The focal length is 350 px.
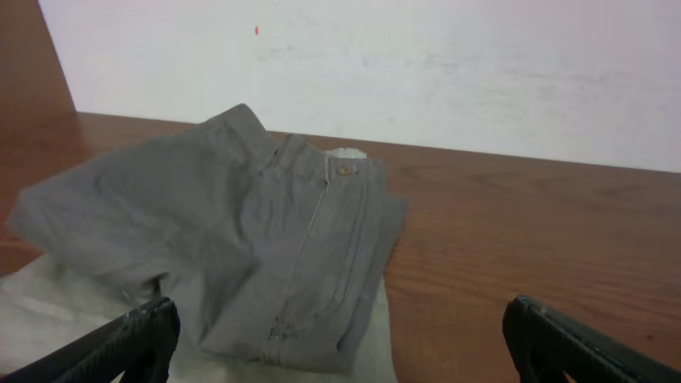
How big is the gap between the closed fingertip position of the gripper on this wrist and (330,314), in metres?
0.14

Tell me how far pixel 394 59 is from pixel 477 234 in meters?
0.30

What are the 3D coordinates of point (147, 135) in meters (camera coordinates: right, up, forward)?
(-0.328, 0.095, 0.575)

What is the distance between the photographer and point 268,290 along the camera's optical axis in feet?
0.81

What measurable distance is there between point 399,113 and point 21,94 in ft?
2.00

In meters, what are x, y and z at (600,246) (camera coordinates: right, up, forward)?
(0.308, -0.065, 0.409)

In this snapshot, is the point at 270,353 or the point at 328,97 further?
the point at 328,97

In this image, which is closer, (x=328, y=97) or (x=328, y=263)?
(x=328, y=263)

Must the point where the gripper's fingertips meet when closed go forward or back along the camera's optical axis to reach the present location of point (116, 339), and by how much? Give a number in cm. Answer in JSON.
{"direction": "back", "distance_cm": 2.4}

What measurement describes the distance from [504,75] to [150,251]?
1.789 ft

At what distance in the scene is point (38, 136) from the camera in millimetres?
542

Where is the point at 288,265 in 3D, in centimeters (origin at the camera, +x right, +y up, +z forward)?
(-4.2, -5.6, 26.4)

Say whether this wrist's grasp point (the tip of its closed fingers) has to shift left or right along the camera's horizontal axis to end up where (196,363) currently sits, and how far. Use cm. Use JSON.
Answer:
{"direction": "left", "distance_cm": 9.2}

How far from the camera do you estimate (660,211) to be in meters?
0.49

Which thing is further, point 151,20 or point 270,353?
point 151,20

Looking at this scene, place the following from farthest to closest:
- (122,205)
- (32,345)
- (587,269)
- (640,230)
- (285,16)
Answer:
1. (285,16)
2. (640,230)
3. (587,269)
4. (122,205)
5. (32,345)

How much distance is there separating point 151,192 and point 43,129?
443 millimetres

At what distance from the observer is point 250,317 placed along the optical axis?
234 millimetres

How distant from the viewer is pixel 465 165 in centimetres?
56.6

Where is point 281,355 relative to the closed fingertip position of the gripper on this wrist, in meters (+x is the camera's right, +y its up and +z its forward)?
(-0.037, -0.067, 0.116)

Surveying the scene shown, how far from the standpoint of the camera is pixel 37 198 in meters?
0.24

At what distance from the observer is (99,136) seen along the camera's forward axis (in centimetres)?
55.7

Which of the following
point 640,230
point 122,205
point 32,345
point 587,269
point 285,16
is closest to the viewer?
point 32,345

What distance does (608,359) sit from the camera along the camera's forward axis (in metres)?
0.06

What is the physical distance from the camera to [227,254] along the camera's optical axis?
0.29m

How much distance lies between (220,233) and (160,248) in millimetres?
62

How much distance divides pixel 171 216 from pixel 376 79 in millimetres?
399
